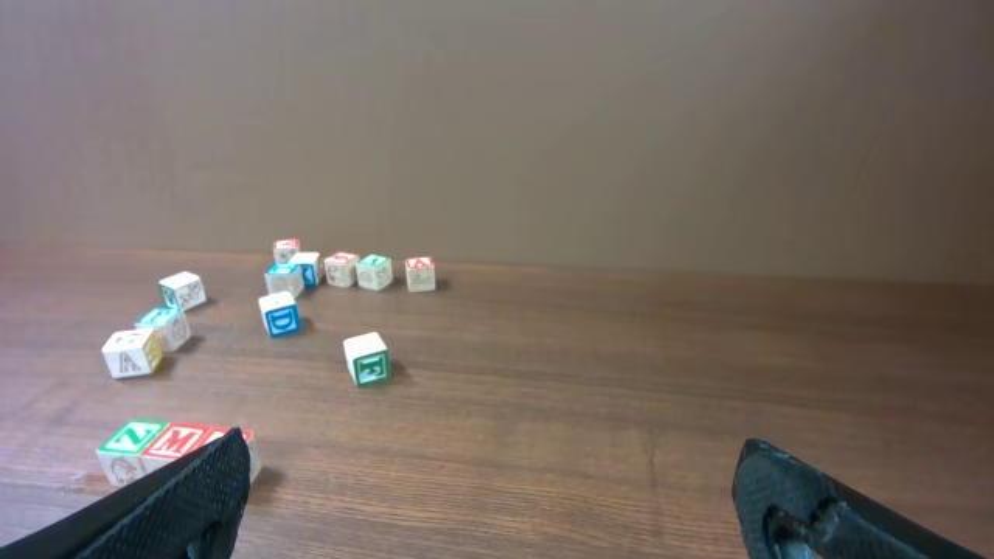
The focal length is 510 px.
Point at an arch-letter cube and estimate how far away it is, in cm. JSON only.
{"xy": [367, 356], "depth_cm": 40.8}
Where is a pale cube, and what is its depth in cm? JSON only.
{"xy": [132, 348], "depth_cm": 41.6}
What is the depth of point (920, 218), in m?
0.561
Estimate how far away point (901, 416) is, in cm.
38.0
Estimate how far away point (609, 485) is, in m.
0.323
